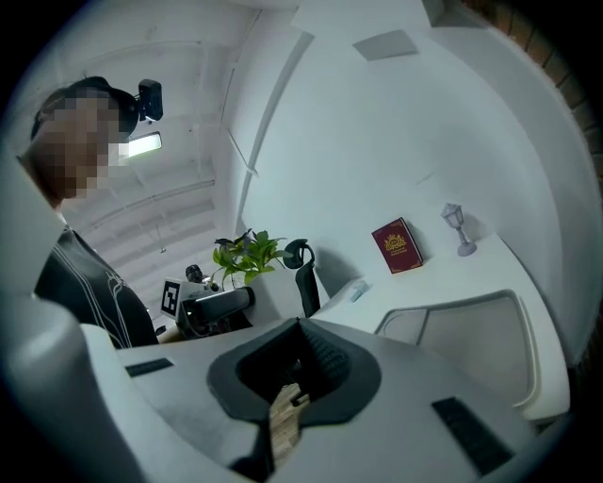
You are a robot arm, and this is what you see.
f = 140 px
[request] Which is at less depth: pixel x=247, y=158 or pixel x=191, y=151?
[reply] Pixel x=247, y=158.
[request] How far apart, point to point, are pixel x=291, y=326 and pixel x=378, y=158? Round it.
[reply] 0.7 m.
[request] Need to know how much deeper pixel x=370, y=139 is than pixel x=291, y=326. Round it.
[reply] 0.4 m.
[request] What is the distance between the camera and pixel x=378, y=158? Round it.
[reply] 0.5 m.
